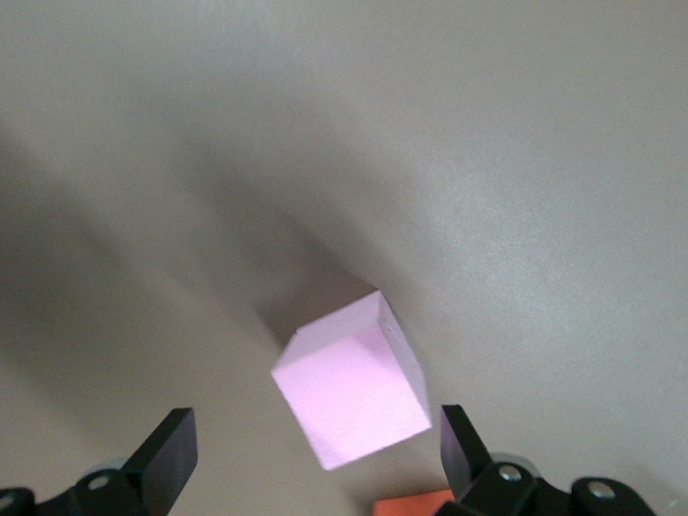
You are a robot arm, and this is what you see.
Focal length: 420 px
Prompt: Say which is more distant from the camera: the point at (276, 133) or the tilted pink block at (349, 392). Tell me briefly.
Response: Probably the point at (276, 133).

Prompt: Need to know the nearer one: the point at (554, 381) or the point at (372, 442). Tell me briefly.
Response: Closer: the point at (372, 442)

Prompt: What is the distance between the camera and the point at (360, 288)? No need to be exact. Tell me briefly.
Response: About 26cm from the camera.

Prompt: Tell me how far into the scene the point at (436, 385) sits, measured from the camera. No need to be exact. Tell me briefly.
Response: Looks like 26cm.

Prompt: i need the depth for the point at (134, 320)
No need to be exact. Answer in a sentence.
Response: That's 27cm.

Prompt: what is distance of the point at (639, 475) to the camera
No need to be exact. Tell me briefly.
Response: Estimated at 26cm.

